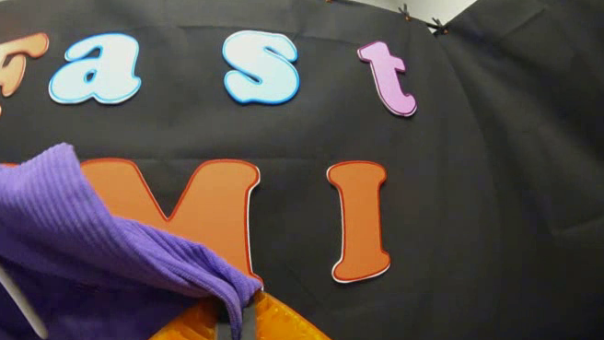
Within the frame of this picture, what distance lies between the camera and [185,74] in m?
0.63

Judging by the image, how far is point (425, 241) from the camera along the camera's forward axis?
0.75m

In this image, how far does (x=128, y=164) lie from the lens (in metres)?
0.52

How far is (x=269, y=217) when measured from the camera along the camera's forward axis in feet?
1.98

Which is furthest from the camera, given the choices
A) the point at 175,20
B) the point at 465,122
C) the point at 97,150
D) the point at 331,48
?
the point at 465,122

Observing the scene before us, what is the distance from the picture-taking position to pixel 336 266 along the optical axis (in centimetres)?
62.9

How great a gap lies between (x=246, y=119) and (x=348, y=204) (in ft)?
1.06

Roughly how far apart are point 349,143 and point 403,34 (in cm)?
65.2

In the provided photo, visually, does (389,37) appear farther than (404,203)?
Yes

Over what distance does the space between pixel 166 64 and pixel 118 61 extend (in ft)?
0.42

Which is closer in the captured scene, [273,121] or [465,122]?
[273,121]

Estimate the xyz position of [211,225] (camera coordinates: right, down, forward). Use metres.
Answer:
(-0.175, 0.126, 0.553)

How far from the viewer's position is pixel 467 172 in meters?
0.88

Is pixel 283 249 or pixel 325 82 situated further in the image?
pixel 325 82

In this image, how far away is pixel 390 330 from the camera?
25.01 inches

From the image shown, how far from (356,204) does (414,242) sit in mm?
222

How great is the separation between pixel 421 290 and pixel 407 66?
0.79m

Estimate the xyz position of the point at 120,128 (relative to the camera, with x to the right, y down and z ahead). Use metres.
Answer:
(-0.384, -0.101, 0.537)

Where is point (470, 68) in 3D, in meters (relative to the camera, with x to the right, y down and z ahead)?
(0.726, -0.445, 1.006)

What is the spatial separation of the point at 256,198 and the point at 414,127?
0.55 m

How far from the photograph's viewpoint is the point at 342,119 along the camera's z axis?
2.453 ft

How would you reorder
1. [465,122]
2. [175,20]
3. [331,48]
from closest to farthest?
1. [175,20]
2. [331,48]
3. [465,122]

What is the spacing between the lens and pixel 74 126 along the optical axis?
0.49 meters
